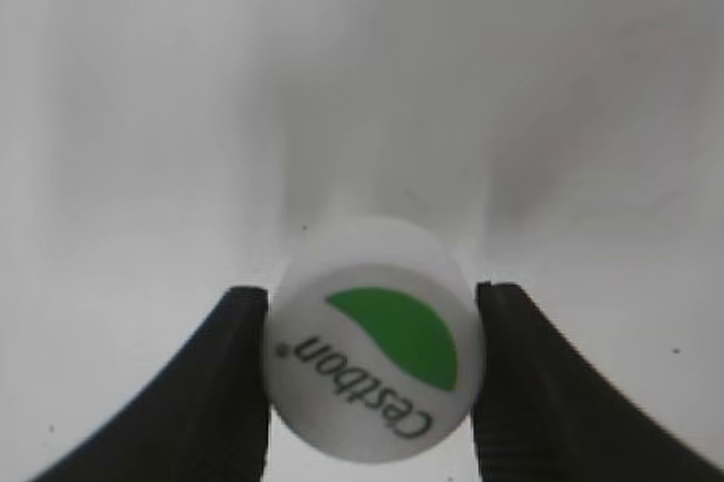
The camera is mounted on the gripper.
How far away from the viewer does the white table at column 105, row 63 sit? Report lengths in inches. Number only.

5.3

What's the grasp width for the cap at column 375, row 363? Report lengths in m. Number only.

0.029

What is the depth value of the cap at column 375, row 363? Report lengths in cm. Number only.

10.5

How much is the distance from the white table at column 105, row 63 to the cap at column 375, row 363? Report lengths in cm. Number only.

7.0

